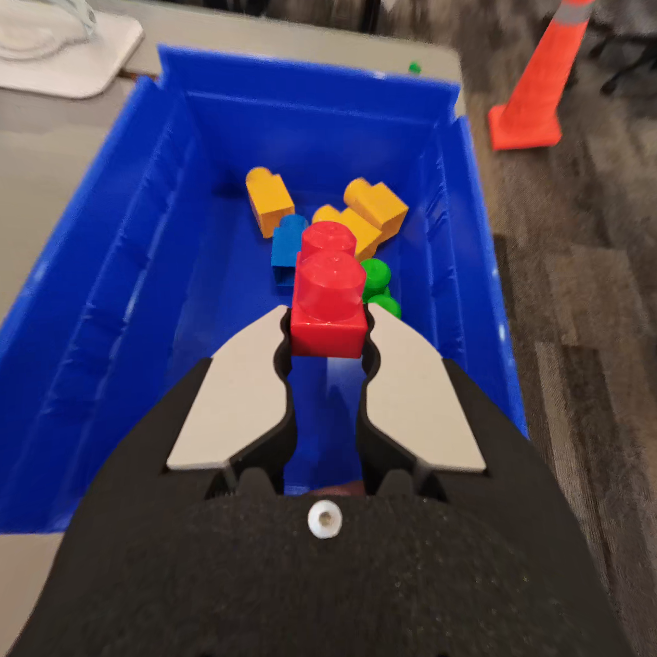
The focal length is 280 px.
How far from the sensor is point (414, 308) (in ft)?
0.703

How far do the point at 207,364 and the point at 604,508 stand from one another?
130.7 cm

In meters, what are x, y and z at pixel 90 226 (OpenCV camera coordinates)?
(-0.124, -0.053, 0.144)

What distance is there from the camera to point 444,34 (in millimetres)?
1794

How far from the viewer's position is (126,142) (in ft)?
0.535

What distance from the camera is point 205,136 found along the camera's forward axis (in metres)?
0.237

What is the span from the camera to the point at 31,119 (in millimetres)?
293

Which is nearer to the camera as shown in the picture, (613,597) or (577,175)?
(613,597)

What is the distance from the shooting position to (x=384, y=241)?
26.3 centimetres

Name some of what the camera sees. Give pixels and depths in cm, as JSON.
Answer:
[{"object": "red two-stud block", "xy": [329, 309], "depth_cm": 10.7}, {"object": "blue block", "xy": [286, 248], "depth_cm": 21.7}, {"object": "green block", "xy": [376, 281], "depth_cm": 20.5}, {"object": "orange cone", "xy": [533, 92], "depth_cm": 123.8}]

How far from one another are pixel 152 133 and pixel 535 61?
1.742 metres

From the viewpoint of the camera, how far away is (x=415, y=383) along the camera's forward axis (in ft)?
0.273

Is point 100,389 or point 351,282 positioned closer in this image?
point 351,282

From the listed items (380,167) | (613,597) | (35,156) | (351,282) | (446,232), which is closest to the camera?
(351,282)

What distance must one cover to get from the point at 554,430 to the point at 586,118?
1816mm

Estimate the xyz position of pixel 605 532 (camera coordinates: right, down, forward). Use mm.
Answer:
(839, 620, 836)

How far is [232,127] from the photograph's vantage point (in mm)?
230

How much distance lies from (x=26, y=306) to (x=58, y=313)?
13 mm
